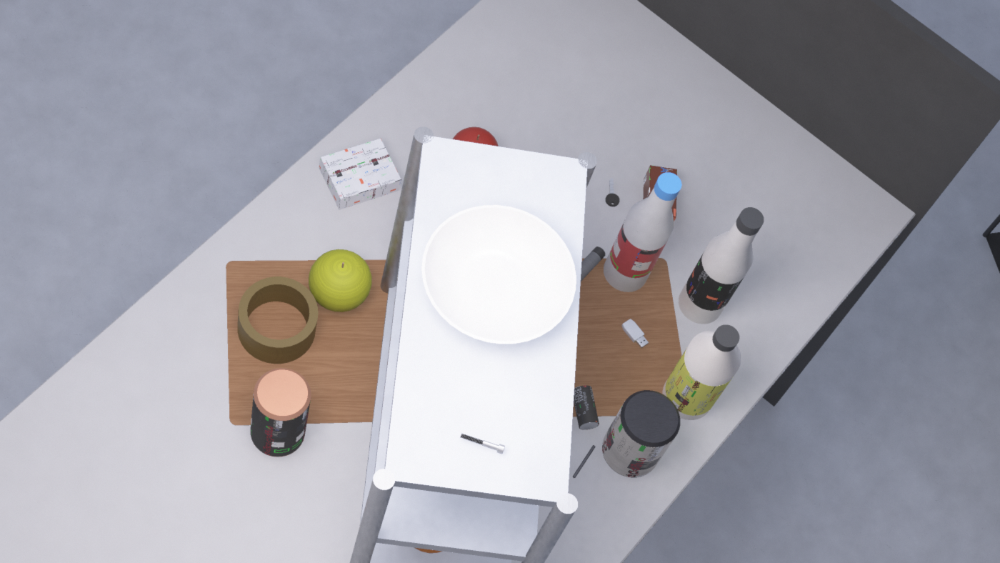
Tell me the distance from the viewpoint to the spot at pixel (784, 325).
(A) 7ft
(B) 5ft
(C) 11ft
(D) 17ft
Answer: A
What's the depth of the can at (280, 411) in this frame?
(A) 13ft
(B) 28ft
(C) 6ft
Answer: C
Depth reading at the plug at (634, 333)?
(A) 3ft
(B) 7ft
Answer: B
